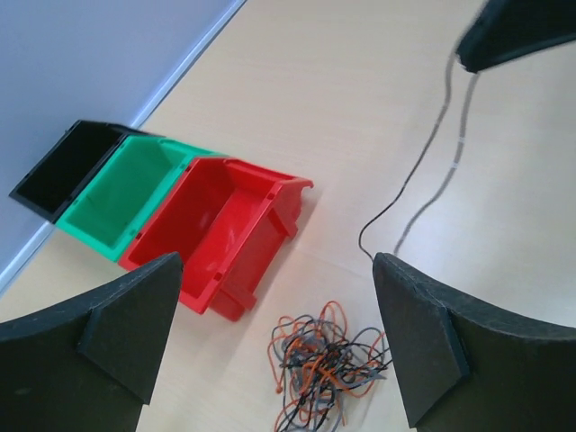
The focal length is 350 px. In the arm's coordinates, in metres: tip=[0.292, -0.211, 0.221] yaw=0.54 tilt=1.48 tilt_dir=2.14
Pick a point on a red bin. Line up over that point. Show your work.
Red bin: at (230, 211)
Spot straight below the gripper: (355, 359)
Offset right in the picture ≈ -0.134 m
Offset up in the picture ≈ 0.183 m
Picture right, in the arm's axes = (cos(yaw), sin(yaw)) = (cos(0.54), sin(0.54)) = (0.858, 0.514)
Picture up, in the arm's axes = (-sin(yaw), cos(yaw)) = (-0.514, 0.858)
Move = offset right · picture right + offset up · picture up = -0.134 · (0.858, 0.514) + 0.183 · (-0.514, 0.858) = (-0.209, 0.088) m
Target = tip + move = (0.292, -0.211) + (-0.209, 0.088) = (0.083, -0.123) m
Length of the move = √((-0.209)² + 0.088²) = 0.227 m
Already lined up (within 0.02 m)? 0.227 ≥ 0.02, so no
